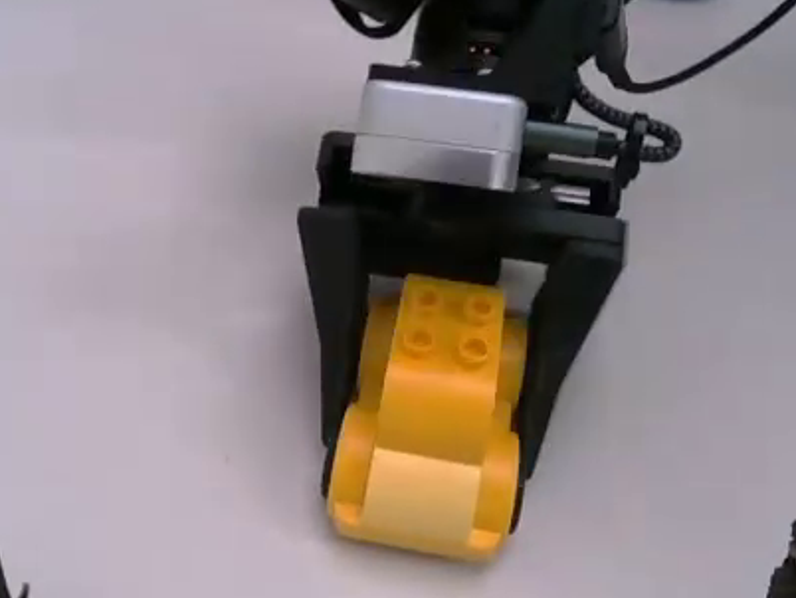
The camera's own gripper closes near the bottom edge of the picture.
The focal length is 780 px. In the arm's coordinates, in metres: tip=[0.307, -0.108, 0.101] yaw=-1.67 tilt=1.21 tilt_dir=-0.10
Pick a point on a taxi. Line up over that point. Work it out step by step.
Taxi: at (424, 416)
Spot straight below the gripper: below the picture
Gap right in the picture ≈ 0.014 m
Gap up in the picture ≈ 0.094 m
Picture right, in the arm's axes = (cos(yaw), sin(yaw)) = (cos(-1.67), sin(-1.67)) = (-0.099, -0.995)
Picture up, in the arm's axes = (-sin(yaw), cos(yaw)) = (0.995, -0.099)
Move = gap right × picture right + gap up × picture up = 0.014 × (-0.099, -0.995) + 0.094 × (0.995, -0.099) = (0.092, -0.023) m
Target = tip + move = (0.307, -0.108) + (0.092, -0.023) = (0.399, -0.131) m
Distance to move = √(0.092² + (-0.023)²) = 0.095 m
Lined up before moving (within 0.02 m)? 0.095 ≥ 0.02, so no
